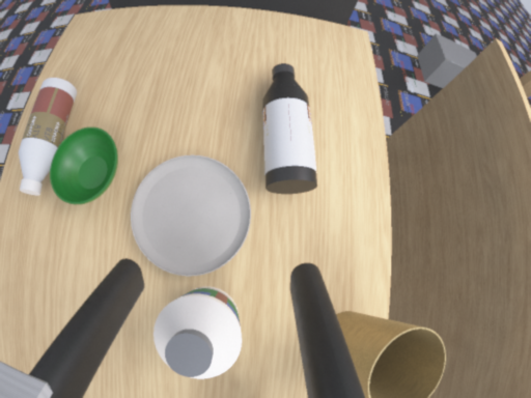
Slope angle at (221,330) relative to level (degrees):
53
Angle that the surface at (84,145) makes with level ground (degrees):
44
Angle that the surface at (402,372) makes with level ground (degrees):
89
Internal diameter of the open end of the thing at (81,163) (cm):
9.2
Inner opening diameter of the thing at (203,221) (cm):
13.5
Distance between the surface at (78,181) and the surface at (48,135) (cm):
7.3
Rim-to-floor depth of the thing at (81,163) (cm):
3.0
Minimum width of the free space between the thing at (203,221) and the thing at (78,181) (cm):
3.1
